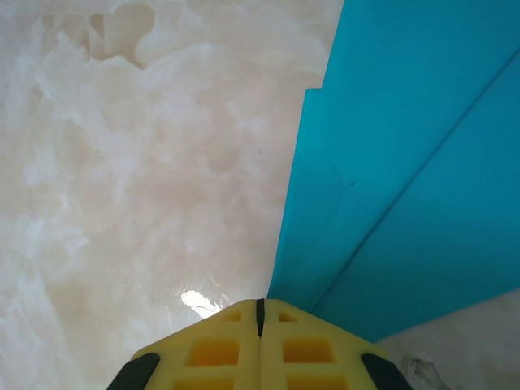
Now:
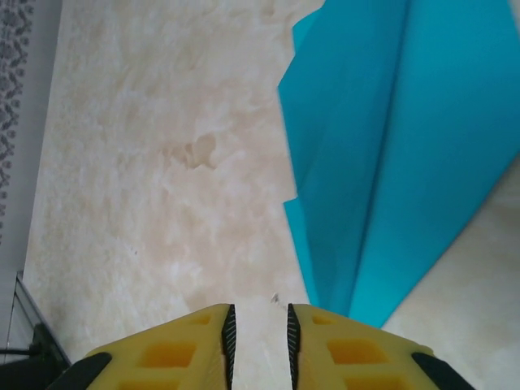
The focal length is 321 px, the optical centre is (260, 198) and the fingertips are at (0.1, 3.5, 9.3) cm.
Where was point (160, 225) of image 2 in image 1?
[18, 149]
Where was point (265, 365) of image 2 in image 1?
out of view
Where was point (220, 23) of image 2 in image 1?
out of view
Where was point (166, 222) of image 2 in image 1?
[30, 145]
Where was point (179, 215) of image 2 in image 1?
[59, 139]
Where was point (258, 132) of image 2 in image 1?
[248, 15]
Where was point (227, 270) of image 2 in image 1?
[140, 254]
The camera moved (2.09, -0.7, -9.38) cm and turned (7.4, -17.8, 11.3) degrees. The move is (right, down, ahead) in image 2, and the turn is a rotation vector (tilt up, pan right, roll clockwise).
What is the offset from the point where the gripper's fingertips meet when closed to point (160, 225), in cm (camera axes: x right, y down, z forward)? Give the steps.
In image 1: (18, 149)
Lens distortion: small, but the point shifts too little to triangulate reliably
Depth by eye ≈ 28.1 cm
Right of the camera = (x − centre x) × depth / focal length = (160 − 260) × 28.1 / 321 = -8.8 cm
Down from the camera = (y − centre y) × depth / focal length = (225 − 198) × 28.1 / 321 = 2.4 cm
Offset = (right, down, depth) − fingertips = (-8.8, 2.4, 28.1) − (0.1, 3.5, 9.3) = (-8.9, -1.1, 18.8) cm
Is that point where the fingertips would close? no
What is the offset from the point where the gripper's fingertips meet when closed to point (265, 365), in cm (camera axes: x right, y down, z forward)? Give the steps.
In image 1: out of view, so can't triangulate
Depth by eye ≈ 18.7 cm
Right of the camera = (x − centre x) × depth / focal length = (265 − 260) × 18.7 / 321 = 0.3 cm
Down from the camera = (y − centre y) × depth / focal length = (365 − 198) × 18.7 / 321 = 9.7 cm
Offset = (right, down, depth) − fingertips = (0.3, 9.7, 18.7) − (0.1, 3.5, 9.3) = (0.2, 6.2, 9.4) cm
Is that point where the fingertips would close? no
